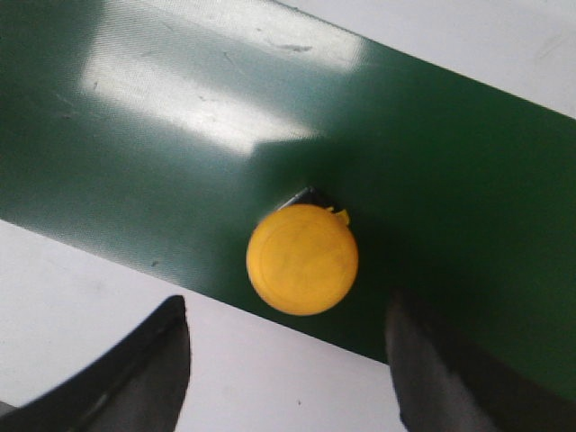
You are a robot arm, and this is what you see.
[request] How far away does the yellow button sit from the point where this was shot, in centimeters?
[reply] From the lens, the yellow button is about 14.7cm away.
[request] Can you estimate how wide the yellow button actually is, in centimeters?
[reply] The width across the yellow button works out to 3.8cm.
